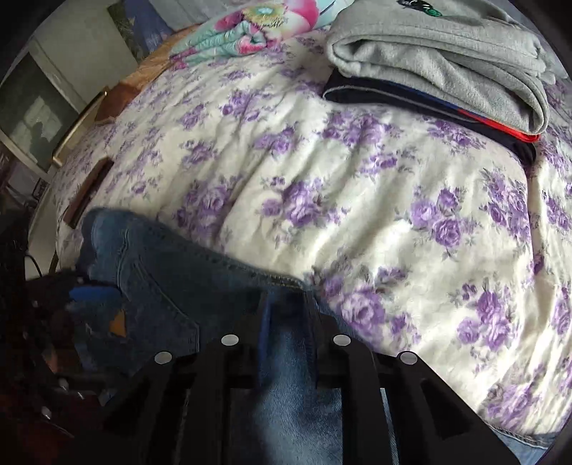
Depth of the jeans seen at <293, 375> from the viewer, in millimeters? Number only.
100

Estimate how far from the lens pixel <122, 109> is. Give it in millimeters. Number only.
428

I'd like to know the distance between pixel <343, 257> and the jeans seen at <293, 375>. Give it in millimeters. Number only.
74

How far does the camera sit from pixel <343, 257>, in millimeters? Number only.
129

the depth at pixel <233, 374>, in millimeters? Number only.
63

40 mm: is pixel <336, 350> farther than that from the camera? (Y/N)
Y

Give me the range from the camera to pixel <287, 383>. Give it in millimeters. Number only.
98

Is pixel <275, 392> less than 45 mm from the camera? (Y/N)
N

